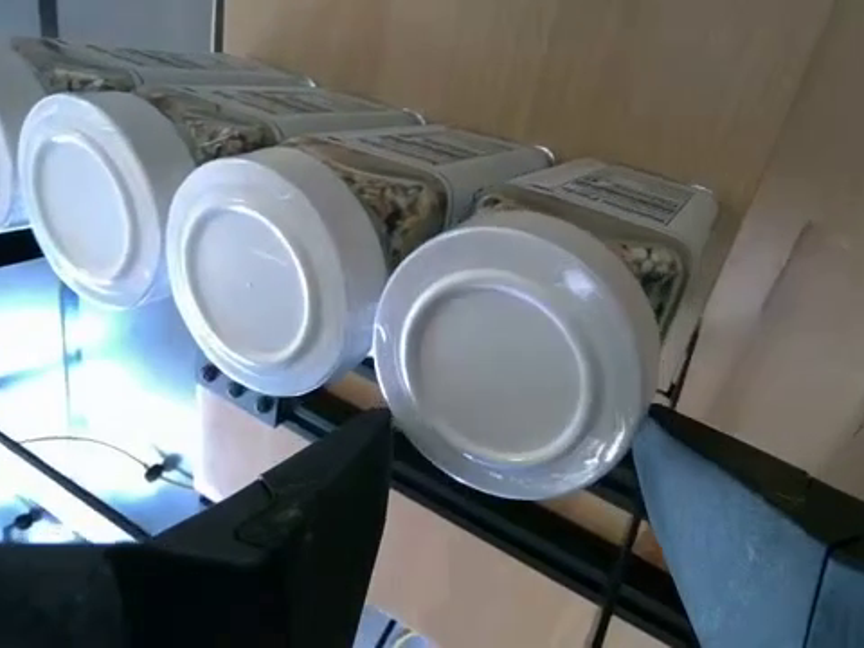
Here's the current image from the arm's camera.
What is the lateral distance, with direction, from the gripper tips to the white-capped jar located at (x=303, y=215)? Report lengths in metres. Answer in JSON. Count right as positive.
Answer:
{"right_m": -0.037}
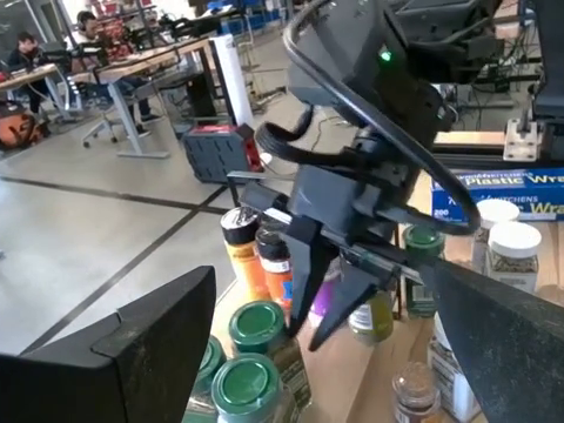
What is the lateral distance, with direction, from the gripper tips to the green-capped spice jar located at (x=257, y=319)? Report lengths in metres. Answer in JSON. Positive means right.
Answer:
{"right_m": -0.032}
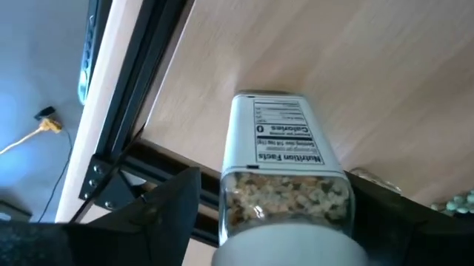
What is the lateral distance, with direction, from the gripper tips to the white-capped jar located at (x=285, y=185)? Report lengths in metres. Answer in JSON. Positive means right.
Answer:
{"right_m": 0.004}
